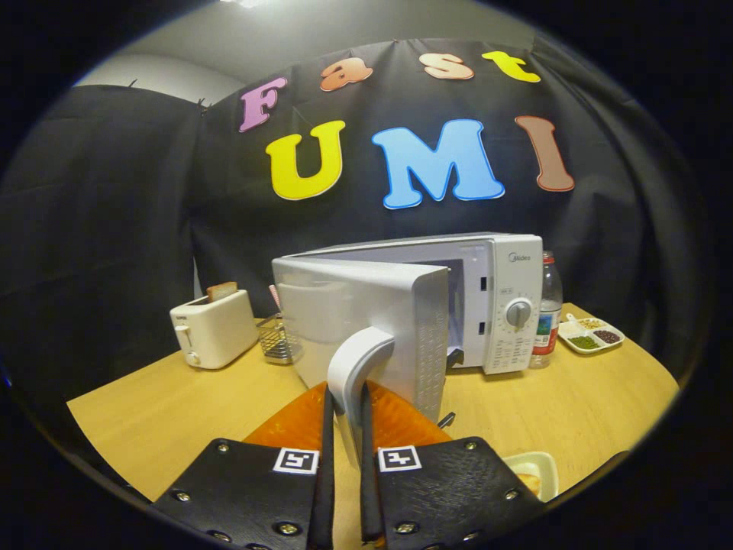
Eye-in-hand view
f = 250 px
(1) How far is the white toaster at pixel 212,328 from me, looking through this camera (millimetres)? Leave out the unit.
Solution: 443
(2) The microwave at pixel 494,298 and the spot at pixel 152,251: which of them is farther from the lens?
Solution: spot at pixel 152,251
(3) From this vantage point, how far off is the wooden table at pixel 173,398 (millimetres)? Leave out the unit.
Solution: 323
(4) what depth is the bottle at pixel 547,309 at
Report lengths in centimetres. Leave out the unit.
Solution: 31.0
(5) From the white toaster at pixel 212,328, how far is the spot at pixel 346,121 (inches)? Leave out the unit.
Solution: 31.3
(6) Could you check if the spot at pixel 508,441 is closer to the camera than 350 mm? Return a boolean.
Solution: True
